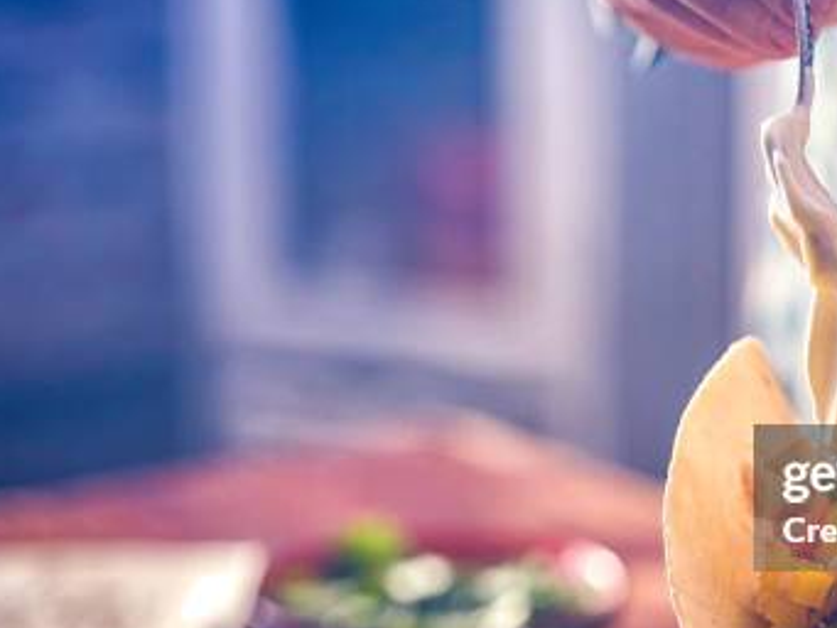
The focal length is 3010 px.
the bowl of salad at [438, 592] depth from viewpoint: 125 centimetres
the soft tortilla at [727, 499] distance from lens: 95 centimetres
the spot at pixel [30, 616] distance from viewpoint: 123 centimetres
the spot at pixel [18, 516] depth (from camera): 143 centimetres
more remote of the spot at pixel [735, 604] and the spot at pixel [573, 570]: the spot at pixel [573, 570]
